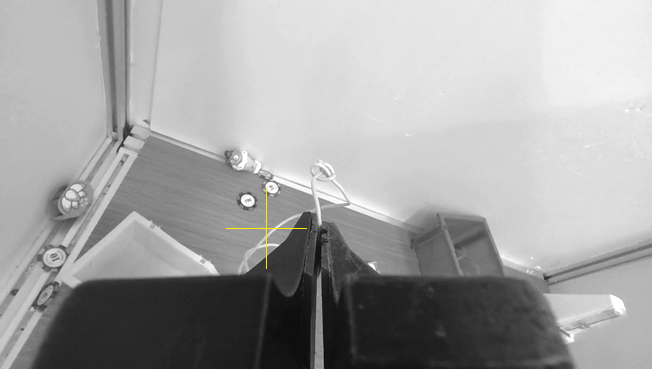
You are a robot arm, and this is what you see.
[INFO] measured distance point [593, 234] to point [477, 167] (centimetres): 41.5
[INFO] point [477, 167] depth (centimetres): 65.7
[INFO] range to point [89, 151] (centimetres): 58.2
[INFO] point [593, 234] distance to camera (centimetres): 80.5
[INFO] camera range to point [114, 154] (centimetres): 61.0
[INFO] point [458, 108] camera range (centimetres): 55.0
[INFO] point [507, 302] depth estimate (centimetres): 3.3
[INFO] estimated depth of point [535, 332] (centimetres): 3.1
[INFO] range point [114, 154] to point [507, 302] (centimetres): 71.2
